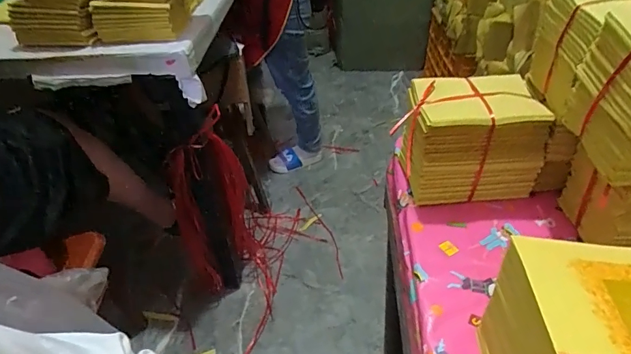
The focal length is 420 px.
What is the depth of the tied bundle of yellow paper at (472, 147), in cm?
61.2
